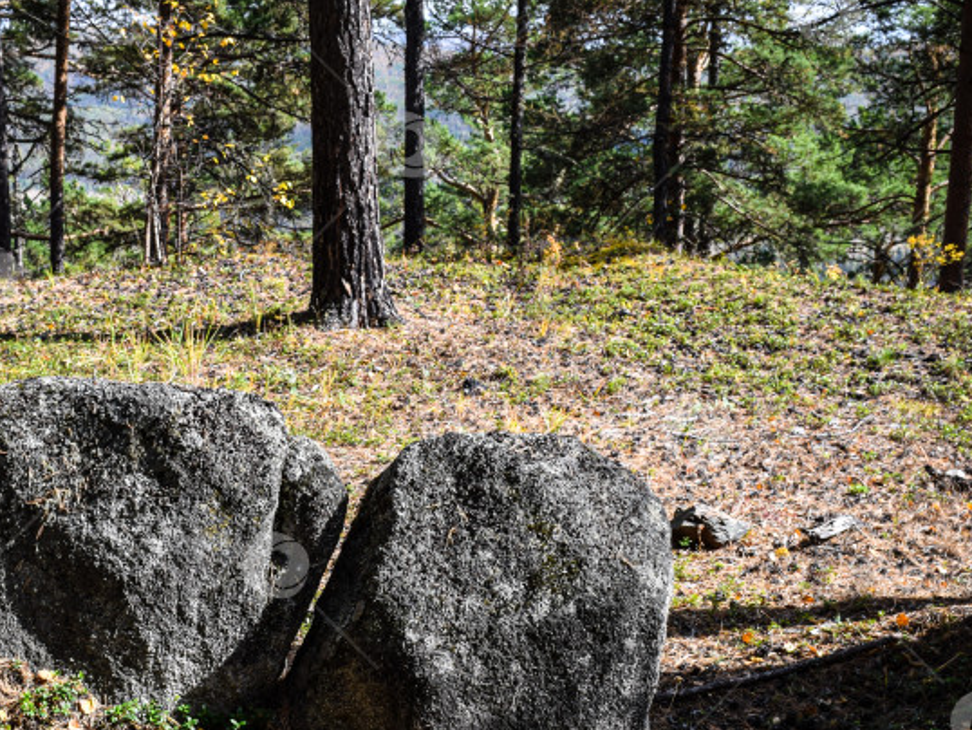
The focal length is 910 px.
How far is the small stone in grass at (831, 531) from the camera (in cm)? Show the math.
Edge pixels: (807, 539), (855, 517)
True size ~ 33.7 cm
Apparent size = sqrt((855 - 807)**2 + (539 - 517)**2) = 53 px
Depth = focal length * true size / apparent size = 910 * 33.7 / 53 = 578.6 cm
